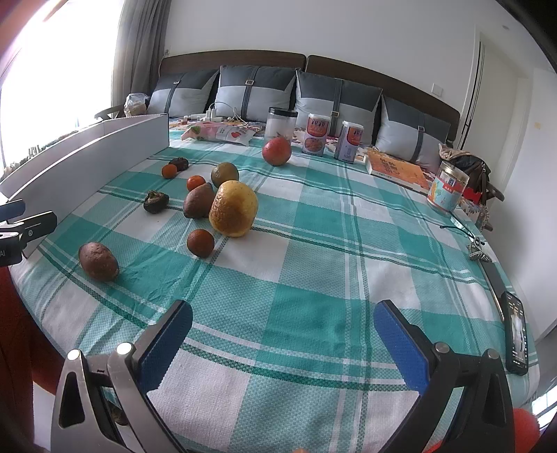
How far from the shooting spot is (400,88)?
108.1 cm

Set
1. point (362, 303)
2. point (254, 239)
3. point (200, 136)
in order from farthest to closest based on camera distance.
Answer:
1. point (200, 136)
2. point (254, 239)
3. point (362, 303)

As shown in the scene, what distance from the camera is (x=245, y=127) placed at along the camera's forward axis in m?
1.088

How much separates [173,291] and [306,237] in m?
0.178

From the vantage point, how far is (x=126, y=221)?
0.835 ft

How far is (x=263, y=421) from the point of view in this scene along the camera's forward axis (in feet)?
0.373

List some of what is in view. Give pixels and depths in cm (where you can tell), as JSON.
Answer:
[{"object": "yellow fruit", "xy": [234, 208], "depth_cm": 22.5}, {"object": "phone", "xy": [517, 336]}, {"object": "book", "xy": [397, 169], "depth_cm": 55.9}, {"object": "printed jar", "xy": [448, 189], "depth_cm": 40.6}]

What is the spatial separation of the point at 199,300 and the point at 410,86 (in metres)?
1.786

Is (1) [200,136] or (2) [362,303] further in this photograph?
(1) [200,136]

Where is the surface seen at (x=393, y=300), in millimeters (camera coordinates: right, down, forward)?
(130, 71, 219)

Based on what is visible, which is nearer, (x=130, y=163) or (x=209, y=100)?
(x=130, y=163)

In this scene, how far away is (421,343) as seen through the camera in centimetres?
6.5

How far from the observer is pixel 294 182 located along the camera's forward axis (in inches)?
16.27

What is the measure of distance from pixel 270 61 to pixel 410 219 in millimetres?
1498

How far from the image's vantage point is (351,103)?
1114 mm

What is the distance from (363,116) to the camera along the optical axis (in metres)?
1.148

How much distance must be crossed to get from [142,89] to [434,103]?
8.001 ft

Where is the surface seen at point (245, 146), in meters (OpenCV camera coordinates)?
(-0.102, -0.259, 0.554)
